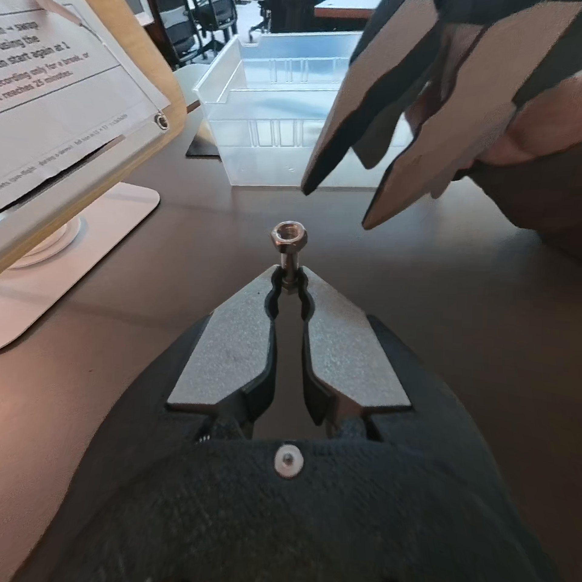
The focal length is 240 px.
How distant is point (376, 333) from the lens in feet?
0.285

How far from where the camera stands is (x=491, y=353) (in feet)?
0.596

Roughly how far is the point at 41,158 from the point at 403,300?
0.281 m

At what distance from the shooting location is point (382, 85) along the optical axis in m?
0.115

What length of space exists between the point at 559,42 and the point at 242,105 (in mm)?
217

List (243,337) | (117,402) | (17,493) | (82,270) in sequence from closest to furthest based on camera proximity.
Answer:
(117,402), (243,337), (17,493), (82,270)

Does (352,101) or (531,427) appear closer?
(352,101)

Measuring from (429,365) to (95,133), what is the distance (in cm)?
30.2

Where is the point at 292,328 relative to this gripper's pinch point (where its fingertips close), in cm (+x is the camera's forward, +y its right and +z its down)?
(4.6, 0.2, 4.5)

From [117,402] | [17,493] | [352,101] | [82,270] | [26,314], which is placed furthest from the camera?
[82,270]

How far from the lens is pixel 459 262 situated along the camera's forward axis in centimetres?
23.2

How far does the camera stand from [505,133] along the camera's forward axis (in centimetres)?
14.9

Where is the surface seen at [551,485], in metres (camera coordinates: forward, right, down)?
(0.138, 0.147, 0.110)

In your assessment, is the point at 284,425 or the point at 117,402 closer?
the point at 117,402

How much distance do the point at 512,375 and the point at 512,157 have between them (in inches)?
5.91

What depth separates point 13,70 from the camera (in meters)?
0.155

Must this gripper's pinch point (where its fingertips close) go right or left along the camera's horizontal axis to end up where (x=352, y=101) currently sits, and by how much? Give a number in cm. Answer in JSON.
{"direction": "right", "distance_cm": 3.0}

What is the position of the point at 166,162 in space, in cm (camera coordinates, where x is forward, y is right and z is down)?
(34.9, -17.8, -18.3)

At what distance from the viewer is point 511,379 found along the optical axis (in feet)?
0.560

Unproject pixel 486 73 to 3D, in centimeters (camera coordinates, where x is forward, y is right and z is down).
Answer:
(9.3, 7.5, -8.3)

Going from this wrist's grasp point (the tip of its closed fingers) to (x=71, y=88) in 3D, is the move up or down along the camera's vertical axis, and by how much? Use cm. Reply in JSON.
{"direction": "up", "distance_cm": 13.3}

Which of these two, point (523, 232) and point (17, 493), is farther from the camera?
point (523, 232)

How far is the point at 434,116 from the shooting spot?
3.85 inches

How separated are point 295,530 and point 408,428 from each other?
0.034m

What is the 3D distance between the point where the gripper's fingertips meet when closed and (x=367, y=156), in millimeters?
84

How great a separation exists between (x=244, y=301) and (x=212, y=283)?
13.5 cm

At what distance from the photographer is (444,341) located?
188 millimetres
